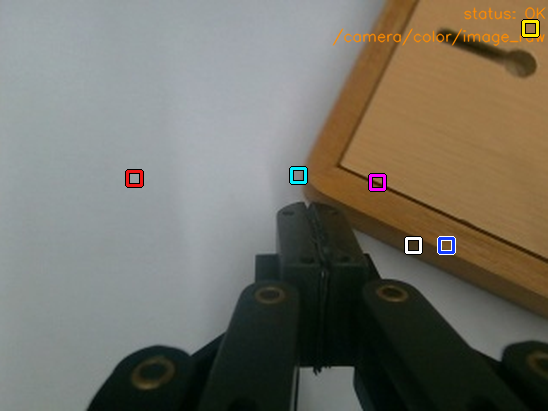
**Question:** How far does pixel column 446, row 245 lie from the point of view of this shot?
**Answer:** 99 mm.

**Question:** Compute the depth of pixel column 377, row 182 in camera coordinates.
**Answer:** 104 mm.

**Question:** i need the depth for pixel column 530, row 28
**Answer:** 115 mm.

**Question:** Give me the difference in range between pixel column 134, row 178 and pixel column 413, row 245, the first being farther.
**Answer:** 21 mm.

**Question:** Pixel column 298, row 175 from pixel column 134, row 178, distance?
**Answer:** 56 mm.

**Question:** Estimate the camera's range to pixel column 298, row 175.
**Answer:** 126 mm.

